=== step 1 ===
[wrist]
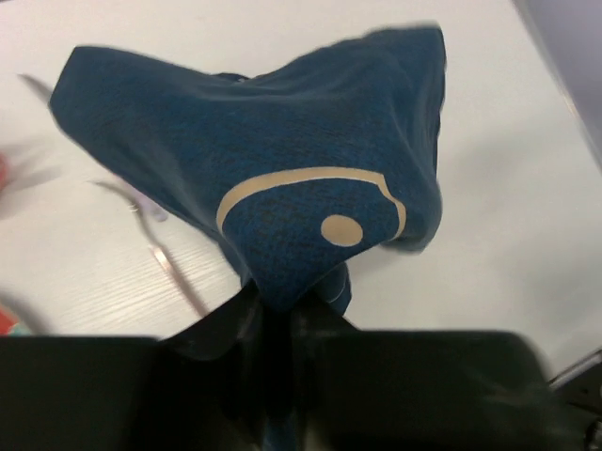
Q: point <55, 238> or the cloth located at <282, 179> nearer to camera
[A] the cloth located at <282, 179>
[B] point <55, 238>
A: [A] the cloth located at <282, 179>
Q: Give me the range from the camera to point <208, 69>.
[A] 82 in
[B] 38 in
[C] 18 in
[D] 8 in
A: [C] 18 in
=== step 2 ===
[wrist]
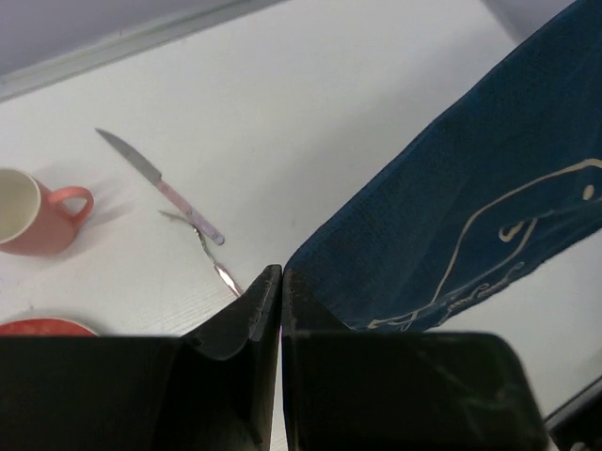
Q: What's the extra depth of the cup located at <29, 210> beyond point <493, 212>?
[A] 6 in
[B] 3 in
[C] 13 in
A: [A] 6 in
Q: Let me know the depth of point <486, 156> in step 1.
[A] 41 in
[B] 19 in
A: [B] 19 in
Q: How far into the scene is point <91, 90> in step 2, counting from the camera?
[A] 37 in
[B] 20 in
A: [B] 20 in
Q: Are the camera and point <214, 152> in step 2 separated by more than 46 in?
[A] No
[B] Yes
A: [A] No
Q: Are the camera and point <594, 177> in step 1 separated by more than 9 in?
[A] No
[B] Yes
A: [B] Yes
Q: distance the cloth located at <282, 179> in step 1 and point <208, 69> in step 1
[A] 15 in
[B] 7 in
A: [A] 15 in
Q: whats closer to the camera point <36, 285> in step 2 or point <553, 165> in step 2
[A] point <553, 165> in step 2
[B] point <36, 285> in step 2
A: [A] point <553, 165> in step 2
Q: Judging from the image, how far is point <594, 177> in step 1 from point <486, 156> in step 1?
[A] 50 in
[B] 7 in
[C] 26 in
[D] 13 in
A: [B] 7 in
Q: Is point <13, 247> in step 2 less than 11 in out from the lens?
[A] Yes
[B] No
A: [B] No
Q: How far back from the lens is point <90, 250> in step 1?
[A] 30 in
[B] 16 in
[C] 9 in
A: [B] 16 in
